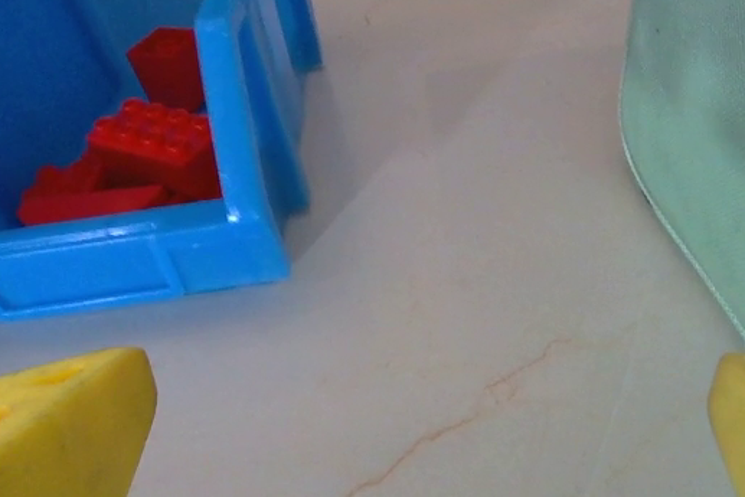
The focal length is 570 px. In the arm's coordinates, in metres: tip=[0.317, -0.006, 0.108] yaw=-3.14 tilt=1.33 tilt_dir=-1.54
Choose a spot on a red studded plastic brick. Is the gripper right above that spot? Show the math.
Red studded plastic brick: pixel (150, 144)
Where the gripper would land: below the image
Offset right in the image: about -0.127 m
Offset up in the image: about 0.143 m
Image right, in the arm's axes = (cos(yaw), sin(yaw)) = (cos(-3.14), sin(-3.14)) = (-1.000, -0.002)
Image up, in the arm's axes = (-sin(yaw), cos(yaw)) = (0.002, -1.000)
Move = offset right * image right + offset up * image up = -0.127 * (-1.000, -0.002) + 0.143 * (0.002, -1.000) = (0.127, -0.143) m
Goal = tip + move = (0.317, -0.006) + (0.127, -0.143) = (0.444, -0.149) m
Distance to move = sqrt(0.127^2 + (-0.143)^2) = 0.191 m
Lined up (within 0.02 m)? 0.191 >= 0.02, so no
